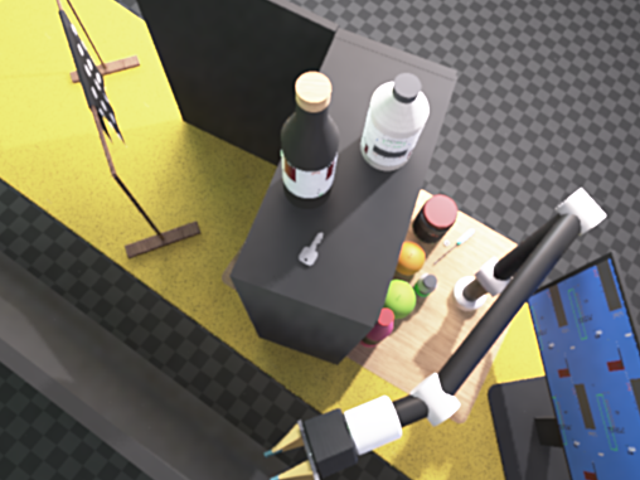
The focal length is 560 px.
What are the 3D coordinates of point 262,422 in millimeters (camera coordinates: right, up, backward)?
(-170, -561, -1766)

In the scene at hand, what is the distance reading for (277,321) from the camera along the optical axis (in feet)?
2.92

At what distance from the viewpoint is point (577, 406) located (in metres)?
0.97

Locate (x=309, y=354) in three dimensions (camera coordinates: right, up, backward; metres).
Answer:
(-0.019, -0.242, -1.197)

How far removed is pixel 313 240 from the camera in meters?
0.68

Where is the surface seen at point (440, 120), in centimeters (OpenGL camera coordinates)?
(16.5, 16.3, -73.9)

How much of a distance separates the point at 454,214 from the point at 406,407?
0.48m

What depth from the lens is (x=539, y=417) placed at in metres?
1.16

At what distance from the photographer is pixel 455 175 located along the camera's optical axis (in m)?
2.04

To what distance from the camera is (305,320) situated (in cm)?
78.3

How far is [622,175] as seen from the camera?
6.780 feet

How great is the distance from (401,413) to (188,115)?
83.0cm

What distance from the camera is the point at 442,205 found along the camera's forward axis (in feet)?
3.92

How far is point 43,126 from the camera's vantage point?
134.2cm
